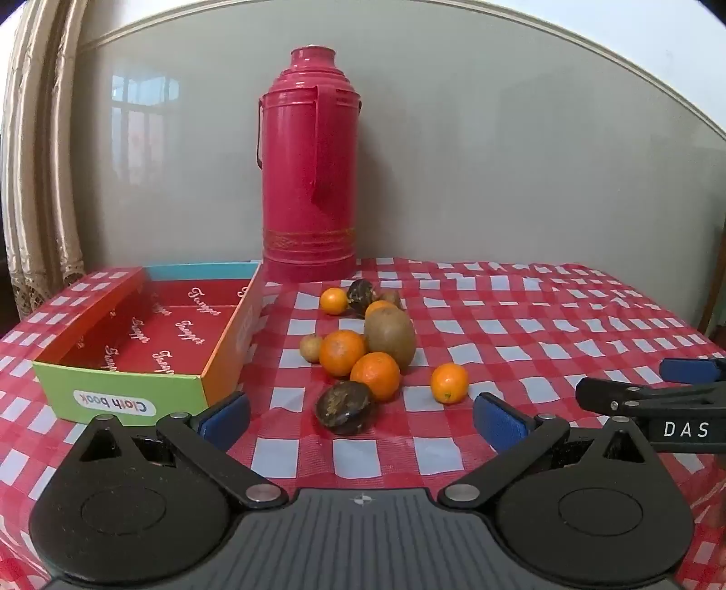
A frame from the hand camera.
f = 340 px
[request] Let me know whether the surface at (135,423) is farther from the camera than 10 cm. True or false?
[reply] True.
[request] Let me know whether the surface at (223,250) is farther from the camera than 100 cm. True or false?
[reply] False.
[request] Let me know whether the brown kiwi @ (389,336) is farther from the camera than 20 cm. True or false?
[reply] True.
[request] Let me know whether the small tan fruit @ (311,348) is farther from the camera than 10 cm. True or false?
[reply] True.
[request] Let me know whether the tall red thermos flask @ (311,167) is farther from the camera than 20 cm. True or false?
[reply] True.
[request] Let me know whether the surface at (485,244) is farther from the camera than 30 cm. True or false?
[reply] True.
